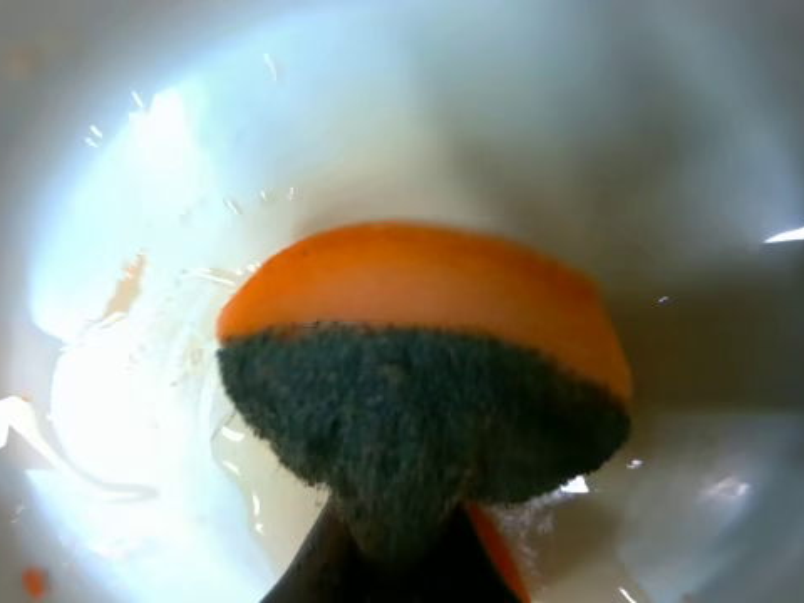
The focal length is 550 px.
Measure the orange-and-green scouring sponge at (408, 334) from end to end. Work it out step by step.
True span ≈ 4.8 cm
Edges: (351, 226), (497, 503)
Span in the image = sqrt((497 - 351)^2 + (503 - 226)^2) = 313 px
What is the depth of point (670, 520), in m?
0.114
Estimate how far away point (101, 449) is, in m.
0.106
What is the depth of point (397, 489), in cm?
7.0
